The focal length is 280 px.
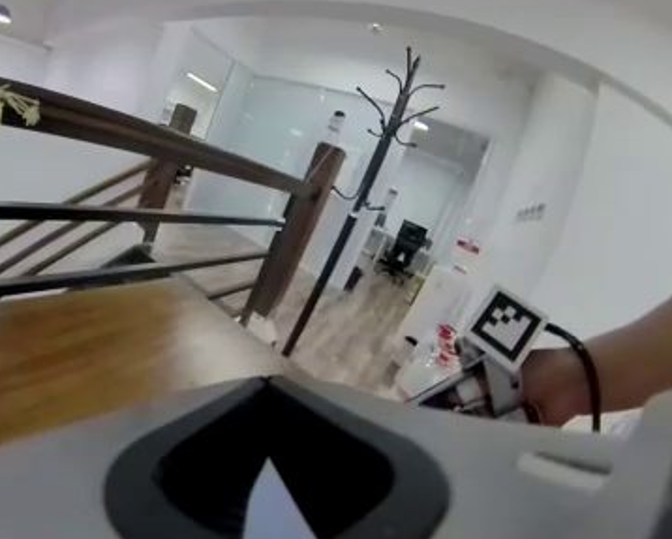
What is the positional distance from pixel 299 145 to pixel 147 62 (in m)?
2.169

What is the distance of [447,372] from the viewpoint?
63.38 inches

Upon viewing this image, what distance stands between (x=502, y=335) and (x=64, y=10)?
6.415 meters

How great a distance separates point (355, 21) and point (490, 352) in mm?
2107

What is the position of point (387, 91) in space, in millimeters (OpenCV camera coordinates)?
(711, -2109, 3083)

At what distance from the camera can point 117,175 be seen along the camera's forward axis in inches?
65.47

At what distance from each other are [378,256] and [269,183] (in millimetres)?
5098

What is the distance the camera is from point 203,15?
5.769 ft

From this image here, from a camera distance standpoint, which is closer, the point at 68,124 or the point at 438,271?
the point at 68,124

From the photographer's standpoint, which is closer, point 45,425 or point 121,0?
point 45,425

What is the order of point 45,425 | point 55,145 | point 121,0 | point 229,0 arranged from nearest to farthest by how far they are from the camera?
1. point 45,425
2. point 55,145
3. point 229,0
4. point 121,0

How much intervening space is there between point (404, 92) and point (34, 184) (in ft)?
7.373

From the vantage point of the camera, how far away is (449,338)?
1887mm

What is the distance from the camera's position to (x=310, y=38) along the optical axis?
316.3cm

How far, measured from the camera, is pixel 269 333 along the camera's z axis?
70.30 inches

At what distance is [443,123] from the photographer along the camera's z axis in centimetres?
306.0

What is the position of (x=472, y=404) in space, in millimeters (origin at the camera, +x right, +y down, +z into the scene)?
(136, 130, 265)

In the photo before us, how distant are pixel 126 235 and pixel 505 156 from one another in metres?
3.899

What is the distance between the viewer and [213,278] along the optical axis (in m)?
2.264

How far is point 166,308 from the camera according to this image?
421 millimetres

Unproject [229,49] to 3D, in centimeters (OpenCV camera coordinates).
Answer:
(-126.0, -293.4, 290.2)

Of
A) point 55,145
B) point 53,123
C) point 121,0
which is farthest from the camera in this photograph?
point 121,0

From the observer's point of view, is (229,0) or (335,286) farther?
(335,286)
